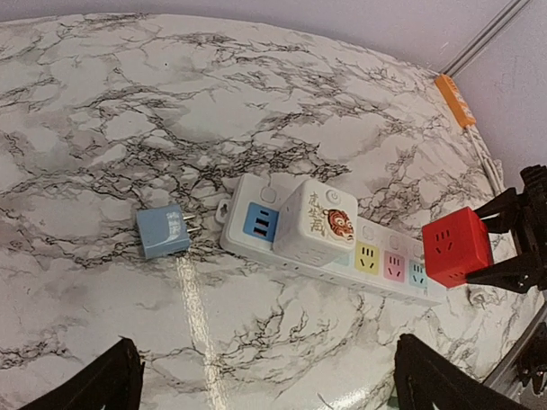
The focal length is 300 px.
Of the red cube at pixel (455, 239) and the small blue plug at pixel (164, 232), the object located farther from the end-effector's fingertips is the red cube.
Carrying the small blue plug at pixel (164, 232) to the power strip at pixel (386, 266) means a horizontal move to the right in the frame.
